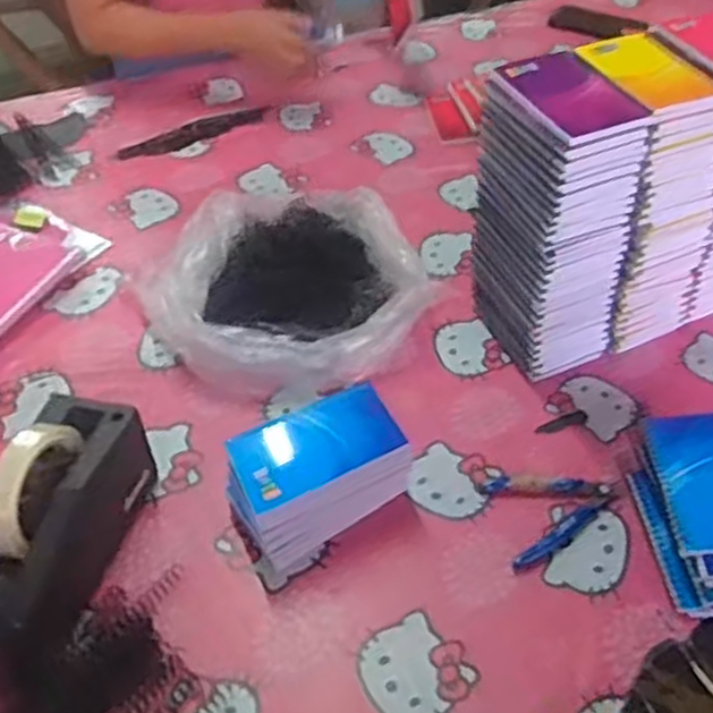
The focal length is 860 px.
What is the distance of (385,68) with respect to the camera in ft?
4.265

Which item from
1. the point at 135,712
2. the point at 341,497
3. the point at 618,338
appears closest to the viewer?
the point at 135,712

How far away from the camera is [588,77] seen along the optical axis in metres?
0.727

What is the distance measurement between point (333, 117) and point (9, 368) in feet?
1.904

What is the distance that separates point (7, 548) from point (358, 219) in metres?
0.444

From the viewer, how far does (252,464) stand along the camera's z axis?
728mm

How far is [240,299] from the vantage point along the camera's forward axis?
91.9cm

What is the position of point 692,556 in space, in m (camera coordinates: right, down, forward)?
(0.267, 0.158, 0.677)

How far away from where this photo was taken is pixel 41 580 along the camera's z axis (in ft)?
2.309

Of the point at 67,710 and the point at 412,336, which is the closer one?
the point at 67,710

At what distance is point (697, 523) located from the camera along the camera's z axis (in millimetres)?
696

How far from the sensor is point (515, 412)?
85.5 centimetres

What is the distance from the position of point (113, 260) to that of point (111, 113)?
0.345 metres

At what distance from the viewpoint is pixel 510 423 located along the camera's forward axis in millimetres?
847

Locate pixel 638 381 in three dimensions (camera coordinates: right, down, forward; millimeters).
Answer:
(298, 27, 885)

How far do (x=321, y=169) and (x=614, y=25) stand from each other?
63.8cm

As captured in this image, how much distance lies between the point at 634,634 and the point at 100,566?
42.8 cm

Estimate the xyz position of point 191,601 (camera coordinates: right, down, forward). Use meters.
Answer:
(-0.127, 0.191, 0.738)

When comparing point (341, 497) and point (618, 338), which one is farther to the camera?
point (618, 338)

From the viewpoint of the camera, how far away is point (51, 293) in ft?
3.304

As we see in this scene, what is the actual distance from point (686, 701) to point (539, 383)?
339 millimetres

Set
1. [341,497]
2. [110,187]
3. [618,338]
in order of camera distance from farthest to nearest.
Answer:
[110,187] → [618,338] → [341,497]

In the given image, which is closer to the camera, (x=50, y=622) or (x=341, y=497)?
(x=50, y=622)
